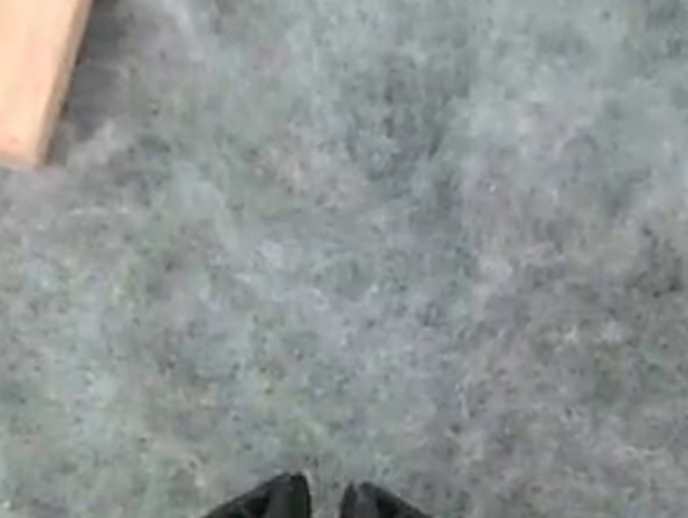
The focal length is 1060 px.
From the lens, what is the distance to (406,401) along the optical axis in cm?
13.9

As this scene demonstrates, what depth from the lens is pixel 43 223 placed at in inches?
5.17

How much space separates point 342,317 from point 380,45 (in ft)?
0.12

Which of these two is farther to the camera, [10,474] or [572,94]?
[572,94]

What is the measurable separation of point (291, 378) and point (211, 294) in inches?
0.59

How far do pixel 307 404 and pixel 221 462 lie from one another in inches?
0.52

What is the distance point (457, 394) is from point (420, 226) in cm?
2.3

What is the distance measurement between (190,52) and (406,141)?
3.0 cm

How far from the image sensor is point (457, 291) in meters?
0.14

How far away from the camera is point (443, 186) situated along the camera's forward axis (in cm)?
14.3

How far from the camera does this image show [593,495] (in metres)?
0.14

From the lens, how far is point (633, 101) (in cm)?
15.0

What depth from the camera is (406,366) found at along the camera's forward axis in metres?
0.14

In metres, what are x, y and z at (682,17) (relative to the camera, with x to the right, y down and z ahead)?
(0.048, -0.034, 0.153)

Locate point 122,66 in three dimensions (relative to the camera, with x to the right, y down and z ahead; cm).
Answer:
(-2.8, -2.4, 13.5)

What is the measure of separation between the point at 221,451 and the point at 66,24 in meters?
0.06

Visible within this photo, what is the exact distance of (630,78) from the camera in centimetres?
15.0

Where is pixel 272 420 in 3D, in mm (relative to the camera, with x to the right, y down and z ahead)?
(-9, 21, 135)

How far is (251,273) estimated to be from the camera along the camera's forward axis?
0.14 meters
